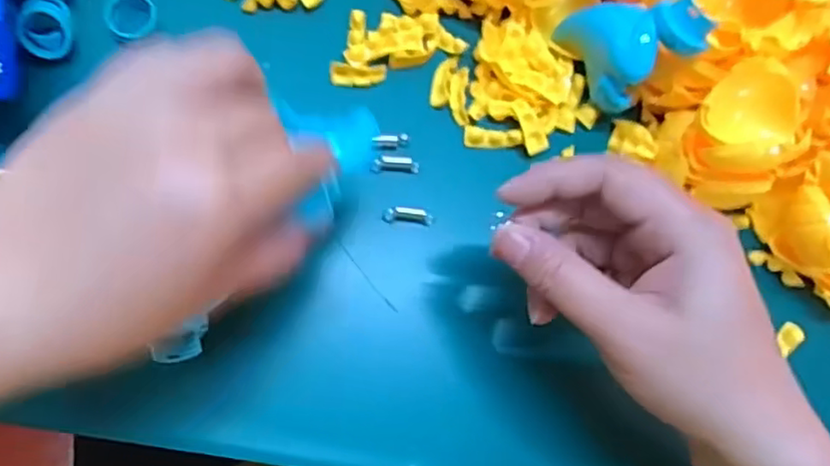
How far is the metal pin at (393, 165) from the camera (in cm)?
33.1
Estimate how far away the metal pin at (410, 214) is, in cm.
33.2
